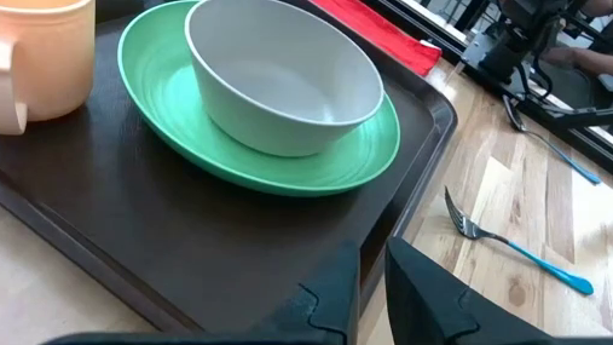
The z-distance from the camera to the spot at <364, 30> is 60.6 centimetres.
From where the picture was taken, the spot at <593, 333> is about 34.7 centimetres away.
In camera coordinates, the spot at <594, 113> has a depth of 59.5 centimetres.
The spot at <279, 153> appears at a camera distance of 33.4 centimetres.
